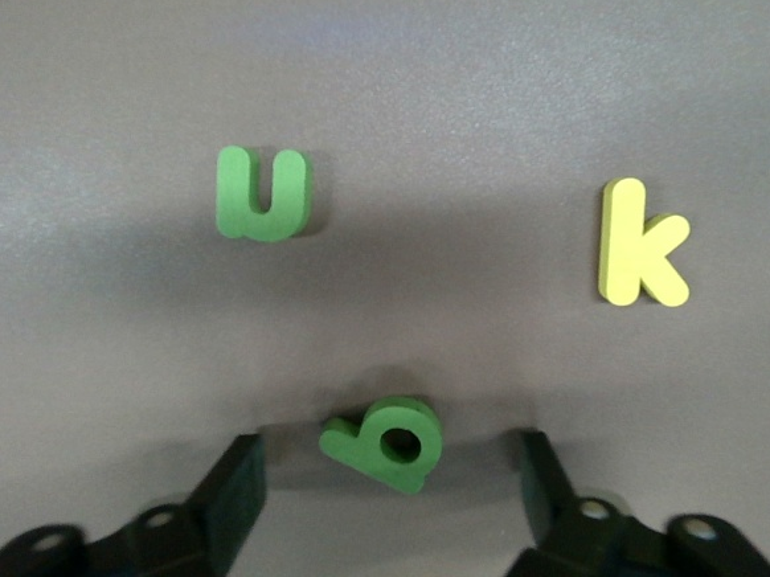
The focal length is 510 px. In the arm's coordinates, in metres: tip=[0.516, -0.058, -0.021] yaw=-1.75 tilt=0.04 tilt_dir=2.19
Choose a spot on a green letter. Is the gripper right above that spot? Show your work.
Green letter: at (384, 442)
Spot straight below the gripper: (392, 447)
Error right in the picture ≈ -0.001 m
Error up in the picture ≈ 0.010 m
Picture right, in the arm's axes = (cos(yaw), sin(yaw)) = (cos(-1.75), sin(-1.75)) = (-0.178, -0.984)
Picture up, in the arm's axes = (-sin(yaw), cos(yaw)) = (0.984, -0.178)
Move = error right × picture right + error up × picture up = -0.001 × (-0.178, -0.984) + 0.010 × (0.984, -0.178) = (0.010, -0.001) m
Goal = tip + move = (0.516, -0.058) + (0.010, -0.001) = (0.526, -0.059) m
Length of the move = √(0.010² + (-0.001)²) = 0.010 m
Lined up (within 0.02 m)? 0.010 < 0.02, so yes
